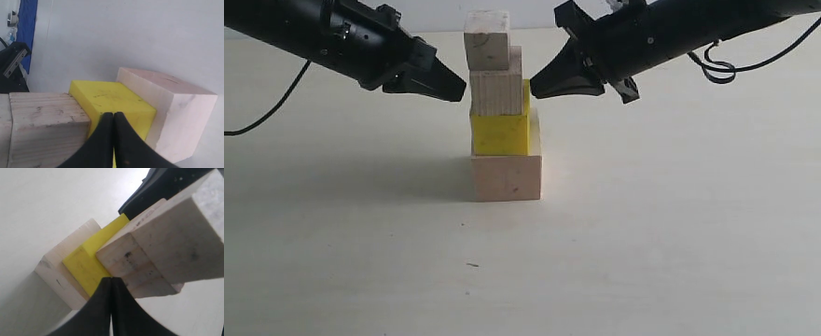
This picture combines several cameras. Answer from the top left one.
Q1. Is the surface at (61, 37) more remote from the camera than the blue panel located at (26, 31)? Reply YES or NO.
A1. NO

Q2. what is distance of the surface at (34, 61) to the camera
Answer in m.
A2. 0.930 m.

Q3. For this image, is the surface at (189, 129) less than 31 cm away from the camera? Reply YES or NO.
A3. YES

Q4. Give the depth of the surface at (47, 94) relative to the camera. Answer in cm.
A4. Around 14.9 cm.

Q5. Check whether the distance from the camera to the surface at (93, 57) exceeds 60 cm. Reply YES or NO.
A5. NO

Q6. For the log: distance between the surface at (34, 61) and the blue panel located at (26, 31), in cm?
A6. Estimated: 39.3 cm.

